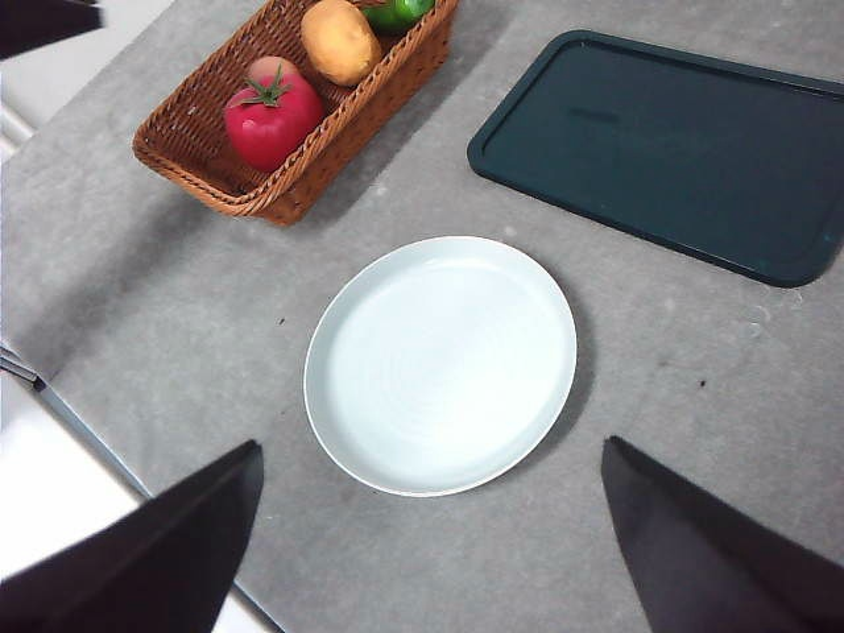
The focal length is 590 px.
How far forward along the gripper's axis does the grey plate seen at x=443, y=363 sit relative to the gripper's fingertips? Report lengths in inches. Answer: Roughly 10.0in ahead of the tips.
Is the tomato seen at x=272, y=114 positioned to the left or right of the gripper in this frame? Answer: Left, as far as I can tell.
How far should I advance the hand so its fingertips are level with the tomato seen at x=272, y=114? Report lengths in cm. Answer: Roughly 39.8cm.
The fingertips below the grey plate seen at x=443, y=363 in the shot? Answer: Yes.
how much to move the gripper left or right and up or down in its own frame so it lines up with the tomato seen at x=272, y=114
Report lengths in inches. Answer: Go 5.0in left and 1.9in up.
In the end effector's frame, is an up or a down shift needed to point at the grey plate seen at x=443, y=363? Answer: Shift down.
